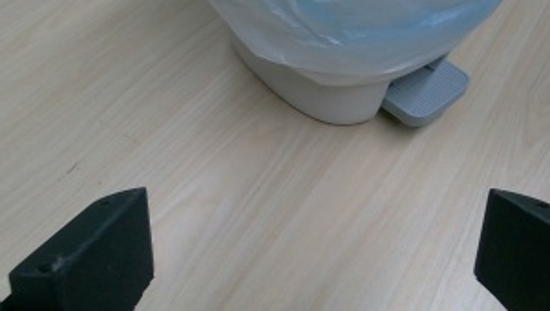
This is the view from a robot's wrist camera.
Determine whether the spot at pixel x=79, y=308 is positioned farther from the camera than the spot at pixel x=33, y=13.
no
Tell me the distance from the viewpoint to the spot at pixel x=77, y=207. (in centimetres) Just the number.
27.6
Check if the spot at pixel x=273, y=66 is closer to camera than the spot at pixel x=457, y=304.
no
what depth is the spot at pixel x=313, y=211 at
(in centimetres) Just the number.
27.6
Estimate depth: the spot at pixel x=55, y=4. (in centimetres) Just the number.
40.6
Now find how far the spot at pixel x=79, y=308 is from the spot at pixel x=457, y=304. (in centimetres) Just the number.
23.8
